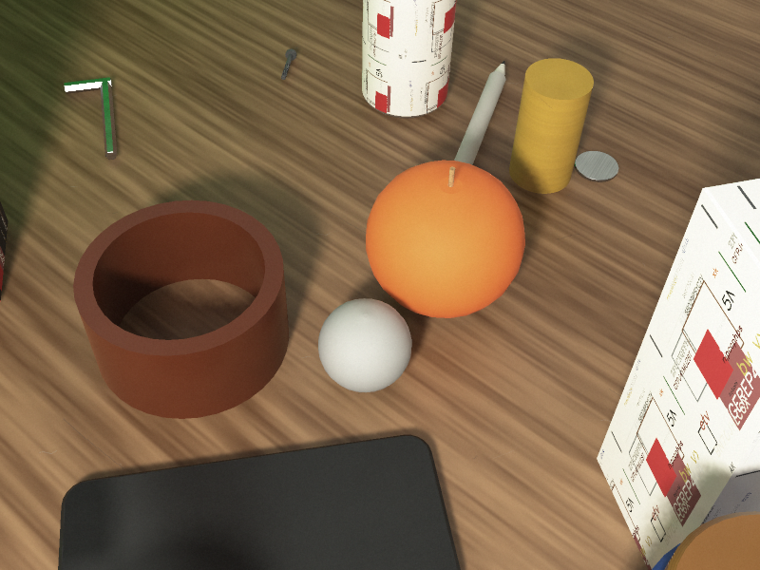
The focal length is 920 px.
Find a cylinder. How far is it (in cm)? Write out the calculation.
Pixel: (550, 124)
Edges: (532, 191), (564, 59)
Size in pixels = √((564 - 532)² + (191 - 59)²) = 136 px
Physical size ≈ 7.3 cm
Distance = focal length · physical size / size in pixels = 920 · 7.3 / 136 = 49.4 cm
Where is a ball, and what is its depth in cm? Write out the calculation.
Pixel: (365, 345)
Edges: (365, 298), (365, 391)
Size in pixels = 391 - 298 = 93 px
Physical size ≈ 4.1 cm
Distance = focal length · physical size / size in pixels = 920 · 4.1 / 93 = 40.6 cm
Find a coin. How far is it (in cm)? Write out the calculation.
Pixel: (596, 166)
Edges: (575, 166), (617, 166)
Size in pixels = 617 - 575 = 42 px
Physical size ≈ 2.5 cm
Distance = focal length · physical size / size in pixels = 920 · 2.5 / 42 = 54.8 cm
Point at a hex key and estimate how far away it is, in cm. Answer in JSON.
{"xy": [105, 108], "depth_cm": 55.2}
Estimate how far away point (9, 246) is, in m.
0.49
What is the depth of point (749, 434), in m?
0.28
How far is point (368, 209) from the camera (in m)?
0.51
